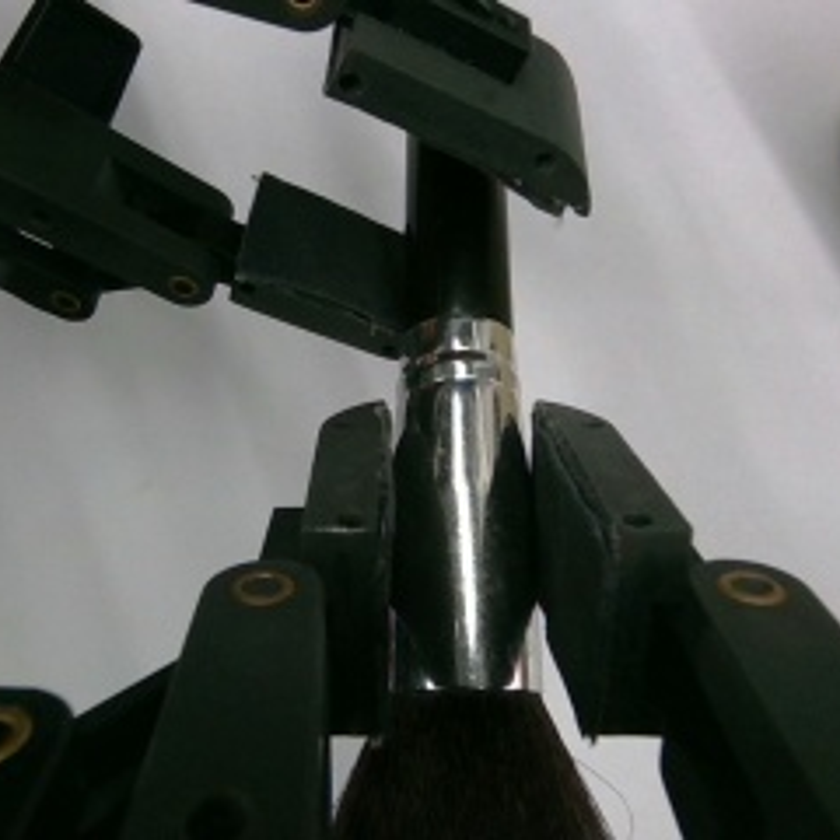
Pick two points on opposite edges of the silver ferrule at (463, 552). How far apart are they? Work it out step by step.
Physical size ≈ 4.1 cm
Edge pixels: (463, 320), (463, 687)
Size in the image = 687 − 320 = 367 px
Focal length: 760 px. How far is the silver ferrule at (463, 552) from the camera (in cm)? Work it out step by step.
Depth = focal length × physical size / size in the image = 760 × 4.1 / 367 = 8.5 cm
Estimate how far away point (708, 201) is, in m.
0.215
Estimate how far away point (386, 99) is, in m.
0.080
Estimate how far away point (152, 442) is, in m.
0.208
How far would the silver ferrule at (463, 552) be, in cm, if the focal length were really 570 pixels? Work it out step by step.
Depth = focal length × physical size / size in the image = 570 × 4.1 / 367 = 6.4 cm
